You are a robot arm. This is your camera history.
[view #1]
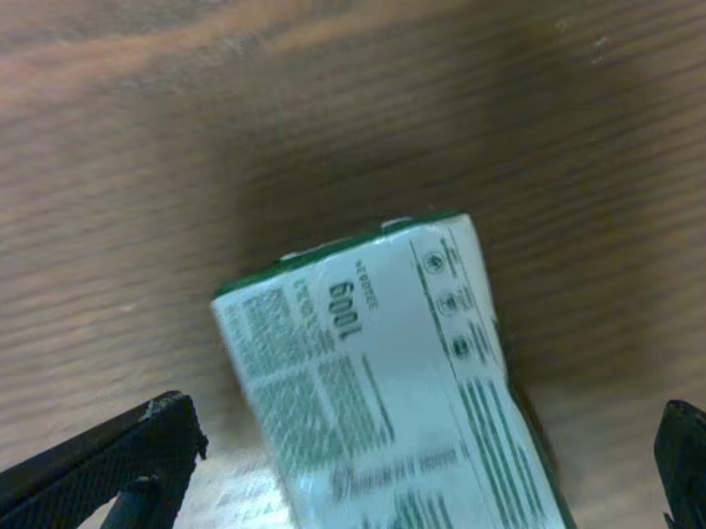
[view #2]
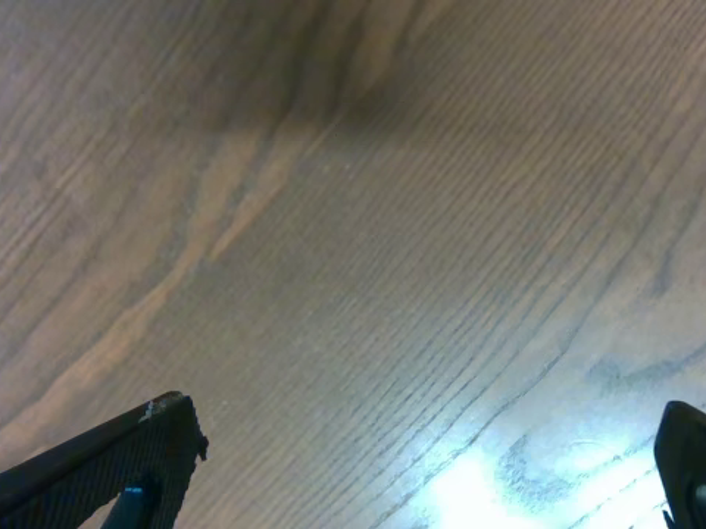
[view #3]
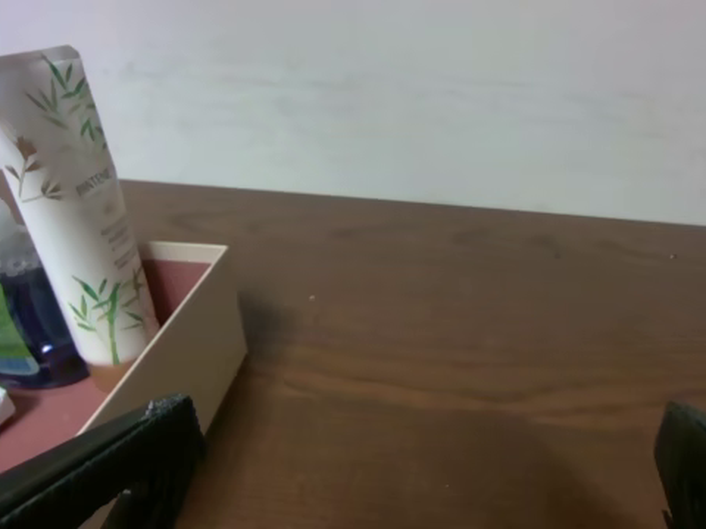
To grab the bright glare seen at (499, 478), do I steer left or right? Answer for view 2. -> Right
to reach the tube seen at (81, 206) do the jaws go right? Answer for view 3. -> No
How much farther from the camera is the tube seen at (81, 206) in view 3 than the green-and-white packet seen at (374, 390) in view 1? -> 17.0 centimeters
